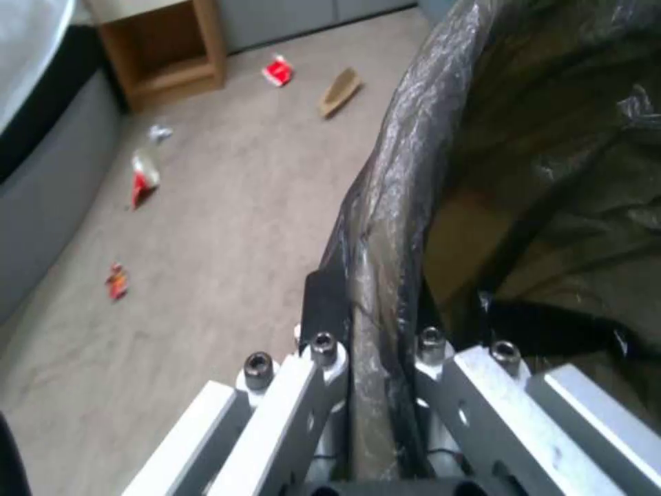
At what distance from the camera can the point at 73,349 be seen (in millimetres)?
714

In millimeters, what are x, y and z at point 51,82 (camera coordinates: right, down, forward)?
(-832, -386, 995)

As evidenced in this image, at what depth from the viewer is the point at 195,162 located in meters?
1.117

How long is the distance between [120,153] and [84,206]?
0.264 m

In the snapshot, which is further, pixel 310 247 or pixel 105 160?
pixel 105 160

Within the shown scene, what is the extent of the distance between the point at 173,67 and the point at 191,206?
820mm

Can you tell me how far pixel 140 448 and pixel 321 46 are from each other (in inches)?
55.77

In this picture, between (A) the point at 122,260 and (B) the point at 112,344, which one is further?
(A) the point at 122,260

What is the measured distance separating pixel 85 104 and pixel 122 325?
719 mm

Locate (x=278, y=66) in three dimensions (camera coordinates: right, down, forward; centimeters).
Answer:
(-21.5, -58.6, 140.5)

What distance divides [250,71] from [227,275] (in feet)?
3.269

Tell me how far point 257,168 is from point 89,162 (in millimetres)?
561

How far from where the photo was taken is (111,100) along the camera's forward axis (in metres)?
1.277

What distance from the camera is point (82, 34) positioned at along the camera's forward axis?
1.171m

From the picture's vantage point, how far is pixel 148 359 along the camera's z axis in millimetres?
648

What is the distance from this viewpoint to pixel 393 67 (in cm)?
130.5

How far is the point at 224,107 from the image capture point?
133.0 cm

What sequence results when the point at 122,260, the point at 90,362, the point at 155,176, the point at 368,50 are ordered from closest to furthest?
the point at 90,362
the point at 122,260
the point at 155,176
the point at 368,50

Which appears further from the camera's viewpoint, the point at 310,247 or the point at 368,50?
the point at 368,50

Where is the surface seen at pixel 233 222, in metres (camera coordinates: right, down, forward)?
(-0.252, -0.061, 0.888)

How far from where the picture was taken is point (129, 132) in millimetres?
1339

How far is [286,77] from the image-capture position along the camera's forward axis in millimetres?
1382

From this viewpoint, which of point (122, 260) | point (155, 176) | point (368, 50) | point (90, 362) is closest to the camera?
point (90, 362)
